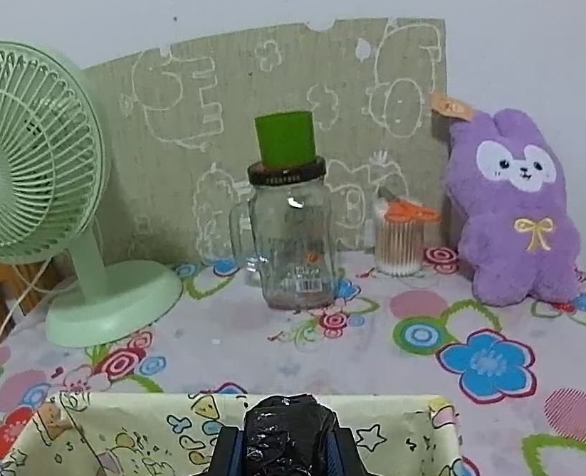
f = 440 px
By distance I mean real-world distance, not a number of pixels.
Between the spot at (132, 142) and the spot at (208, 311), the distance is 245 mm.
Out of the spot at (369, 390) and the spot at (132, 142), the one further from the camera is the spot at (132, 142).
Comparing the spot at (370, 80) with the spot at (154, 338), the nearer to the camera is the spot at (154, 338).
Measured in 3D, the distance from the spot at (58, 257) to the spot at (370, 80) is 489 mm.
